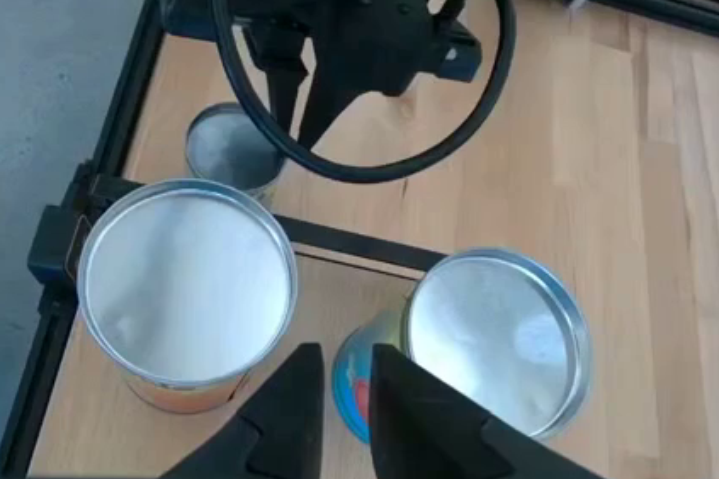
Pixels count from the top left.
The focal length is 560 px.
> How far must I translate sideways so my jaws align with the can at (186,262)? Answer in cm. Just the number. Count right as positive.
-4.4
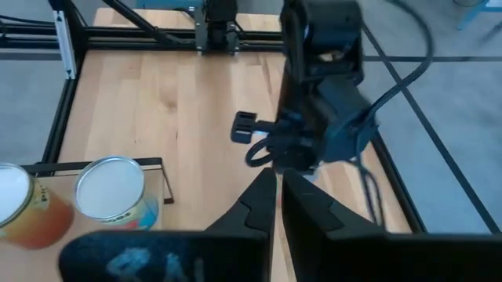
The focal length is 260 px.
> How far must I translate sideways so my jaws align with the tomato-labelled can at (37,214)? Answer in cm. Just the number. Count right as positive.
-22.8
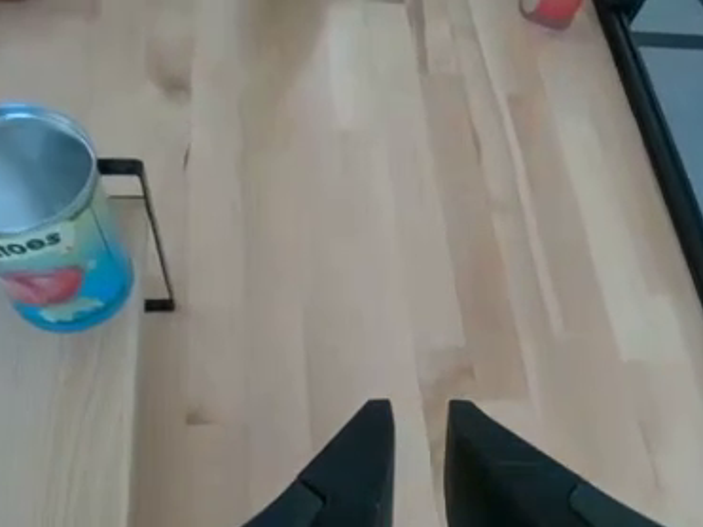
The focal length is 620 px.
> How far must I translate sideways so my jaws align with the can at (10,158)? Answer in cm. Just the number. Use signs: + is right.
-16.1
